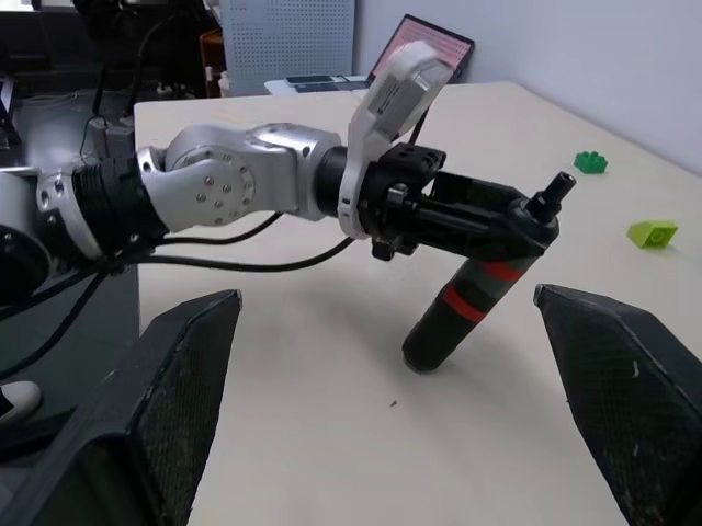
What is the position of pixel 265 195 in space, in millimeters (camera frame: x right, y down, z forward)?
(-51, -46, 284)

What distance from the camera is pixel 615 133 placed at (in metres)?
0.775

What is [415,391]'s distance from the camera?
30.5 centimetres

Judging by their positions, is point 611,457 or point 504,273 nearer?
point 611,457

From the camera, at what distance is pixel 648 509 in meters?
0.067

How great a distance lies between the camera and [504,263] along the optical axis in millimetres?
231

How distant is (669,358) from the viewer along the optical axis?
2.58 inches

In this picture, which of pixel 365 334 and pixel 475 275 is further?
pixel 365 334

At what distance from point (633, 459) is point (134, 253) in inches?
11.23

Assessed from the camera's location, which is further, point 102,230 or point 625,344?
point 102,230

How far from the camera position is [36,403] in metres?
0.999

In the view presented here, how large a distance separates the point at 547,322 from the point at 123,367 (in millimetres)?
88

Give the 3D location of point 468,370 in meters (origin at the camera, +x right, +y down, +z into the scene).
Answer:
(0.093, 0.079, 0.321)

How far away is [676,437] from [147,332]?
84mm

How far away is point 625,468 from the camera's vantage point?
0.072 metres

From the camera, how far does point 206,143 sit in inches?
10.33

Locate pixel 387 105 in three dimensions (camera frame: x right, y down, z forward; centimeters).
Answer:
(2.3, -8.4, 22.7)

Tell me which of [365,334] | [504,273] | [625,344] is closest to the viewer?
[625,344]

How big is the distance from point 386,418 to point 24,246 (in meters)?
0.244

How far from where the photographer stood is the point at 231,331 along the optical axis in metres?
0.097

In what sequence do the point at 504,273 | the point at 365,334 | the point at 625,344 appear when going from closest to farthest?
the point at 625,344 < the point at 504,273 < the point at 365,334

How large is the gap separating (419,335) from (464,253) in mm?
83

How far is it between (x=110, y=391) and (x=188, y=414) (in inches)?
0.55
